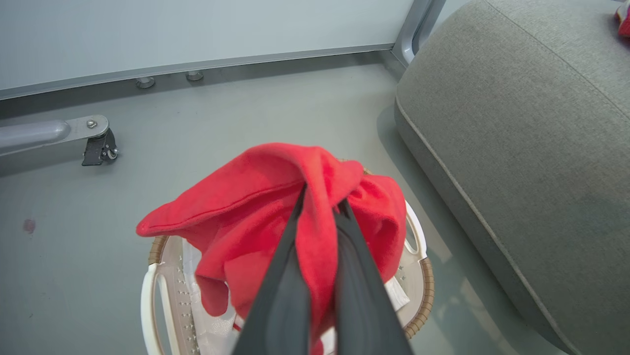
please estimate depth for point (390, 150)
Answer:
57.3 centimeters.
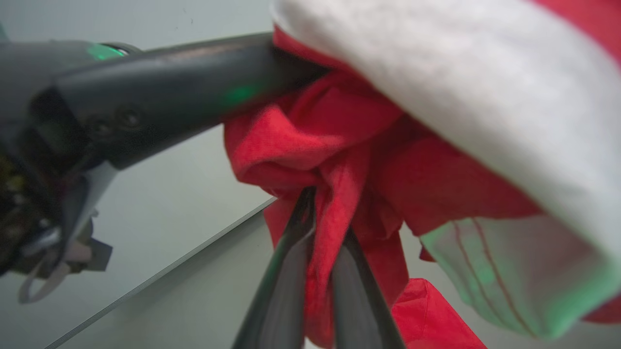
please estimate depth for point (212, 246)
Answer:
66.0 centimeters.
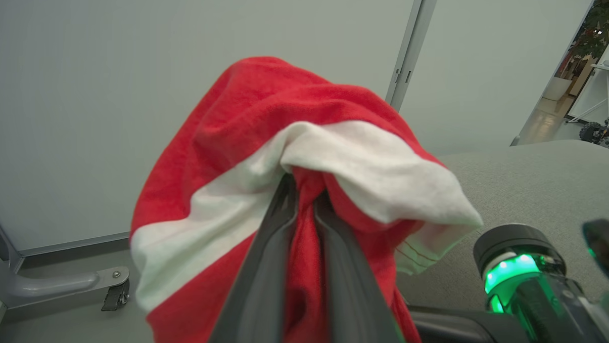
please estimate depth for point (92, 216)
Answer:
52.9 centimeters.
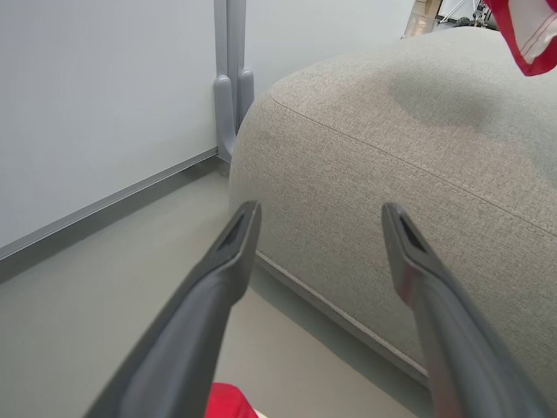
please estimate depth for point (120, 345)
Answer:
44.7 centimeters.
